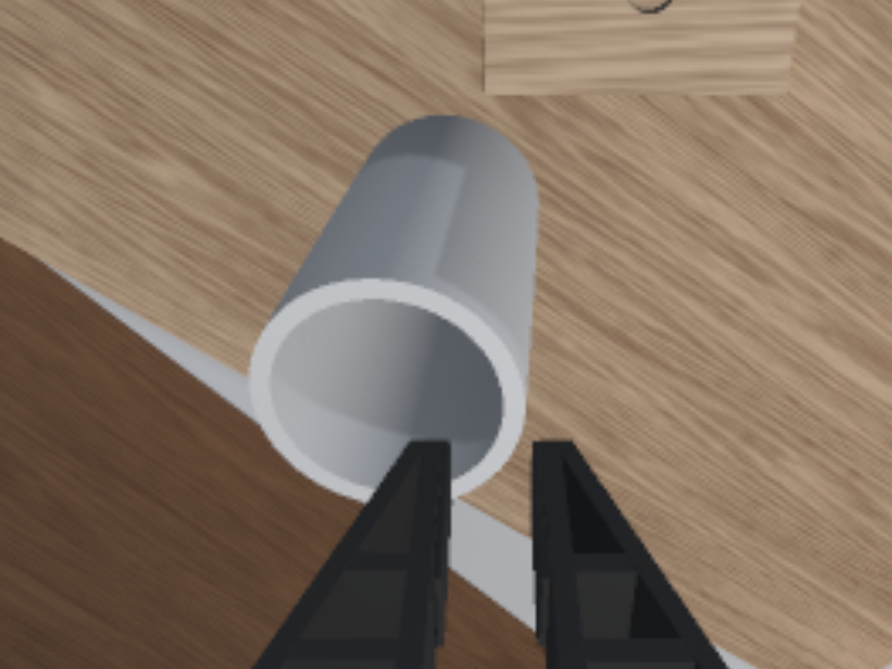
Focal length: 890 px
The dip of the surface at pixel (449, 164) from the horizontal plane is 89°.
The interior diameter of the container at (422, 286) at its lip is 0.050 metres.
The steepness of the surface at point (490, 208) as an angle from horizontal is 89°.
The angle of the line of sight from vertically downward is 33°.
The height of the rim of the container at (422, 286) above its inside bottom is 0.100 metres.
